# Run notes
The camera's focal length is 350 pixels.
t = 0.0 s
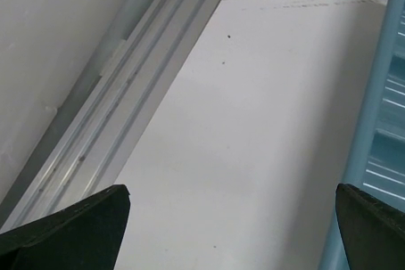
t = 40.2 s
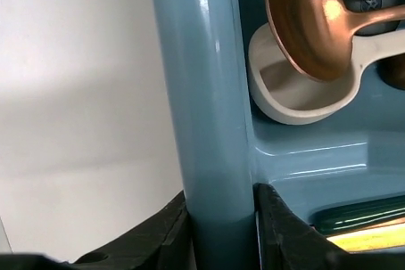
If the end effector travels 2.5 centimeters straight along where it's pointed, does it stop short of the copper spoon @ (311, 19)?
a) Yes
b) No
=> a
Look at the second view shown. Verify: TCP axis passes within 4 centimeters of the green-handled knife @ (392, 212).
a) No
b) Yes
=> a
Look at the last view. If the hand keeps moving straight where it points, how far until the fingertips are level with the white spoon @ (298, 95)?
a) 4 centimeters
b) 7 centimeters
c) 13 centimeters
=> a
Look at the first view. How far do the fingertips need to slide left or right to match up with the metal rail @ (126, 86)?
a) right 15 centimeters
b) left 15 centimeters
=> b
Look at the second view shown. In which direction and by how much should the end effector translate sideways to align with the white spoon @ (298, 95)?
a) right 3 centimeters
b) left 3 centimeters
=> a
